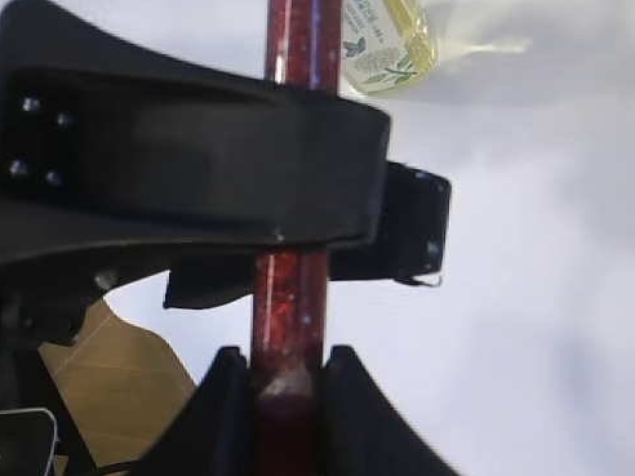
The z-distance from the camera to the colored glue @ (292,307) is 98mm.
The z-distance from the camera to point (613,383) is 355mm.
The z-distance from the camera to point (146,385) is 1313mm.
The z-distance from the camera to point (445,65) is 429mm.
